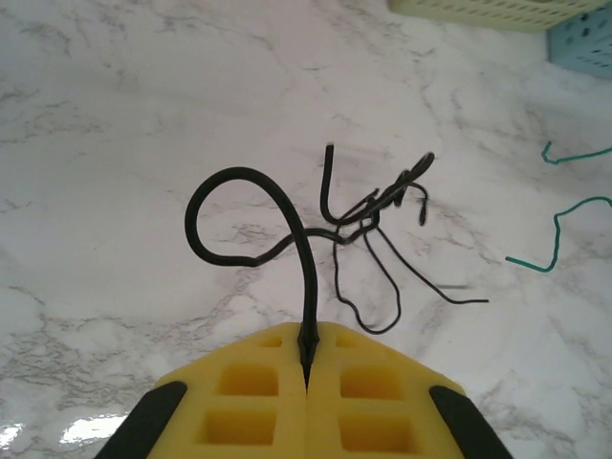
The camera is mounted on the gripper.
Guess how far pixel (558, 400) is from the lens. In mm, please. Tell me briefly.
Close to 375 mm.

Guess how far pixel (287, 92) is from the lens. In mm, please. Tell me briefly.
Close to 275 mm.

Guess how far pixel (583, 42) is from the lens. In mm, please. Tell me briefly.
Close to 366 mm.

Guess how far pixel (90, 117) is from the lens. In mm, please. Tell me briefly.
Close to 222 mm.

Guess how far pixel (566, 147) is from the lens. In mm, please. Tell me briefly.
Close to 405 mm.

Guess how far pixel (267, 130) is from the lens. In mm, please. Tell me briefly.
Close to 267 mm.

